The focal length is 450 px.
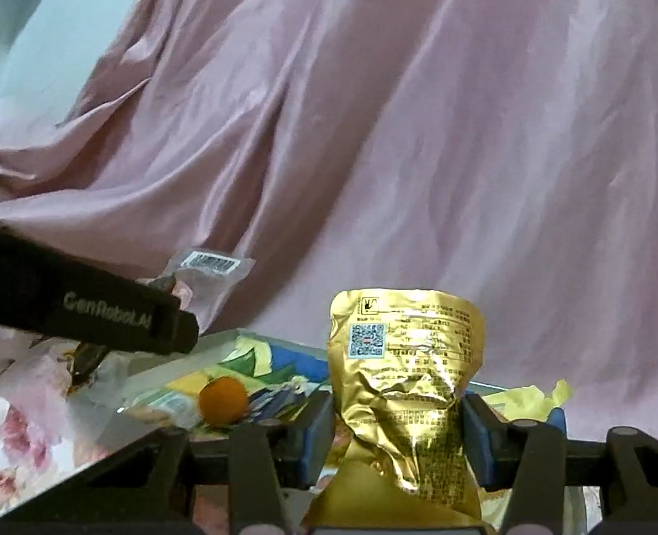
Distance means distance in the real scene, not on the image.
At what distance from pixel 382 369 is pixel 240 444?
6.3cm

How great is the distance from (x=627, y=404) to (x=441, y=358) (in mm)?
489

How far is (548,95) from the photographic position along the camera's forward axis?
42.6cm

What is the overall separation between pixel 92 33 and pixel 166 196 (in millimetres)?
744

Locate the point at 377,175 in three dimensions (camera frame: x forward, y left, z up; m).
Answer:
(0.571, -0.060, 0.118)

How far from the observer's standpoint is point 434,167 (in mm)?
530

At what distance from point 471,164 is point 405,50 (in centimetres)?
19.5

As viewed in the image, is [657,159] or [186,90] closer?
[657,159]

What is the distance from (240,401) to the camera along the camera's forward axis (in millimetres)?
288

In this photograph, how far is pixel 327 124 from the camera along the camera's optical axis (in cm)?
50.1

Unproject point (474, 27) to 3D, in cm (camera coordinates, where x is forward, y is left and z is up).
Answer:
(51.2, -17.6, 31.5)

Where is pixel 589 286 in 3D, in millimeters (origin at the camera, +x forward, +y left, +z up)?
(454, -291, -19)

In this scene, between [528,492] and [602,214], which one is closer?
[528,492]

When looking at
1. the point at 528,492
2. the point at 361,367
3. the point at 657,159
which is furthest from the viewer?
the point at 657,159

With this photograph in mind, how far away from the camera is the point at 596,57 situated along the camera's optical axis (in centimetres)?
39.2

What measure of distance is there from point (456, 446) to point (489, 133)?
1.412ft

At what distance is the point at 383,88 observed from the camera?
56.0 cm

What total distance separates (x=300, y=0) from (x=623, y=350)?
0.606m

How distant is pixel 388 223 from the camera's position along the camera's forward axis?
0.553 m

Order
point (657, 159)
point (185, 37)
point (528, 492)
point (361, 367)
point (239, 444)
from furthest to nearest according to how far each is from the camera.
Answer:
point (185, 37) > point (657, 159) > point (361, 367) > point (239, 444) > point (528, 492)

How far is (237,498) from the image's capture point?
65 millimetres

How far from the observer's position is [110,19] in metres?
0.840
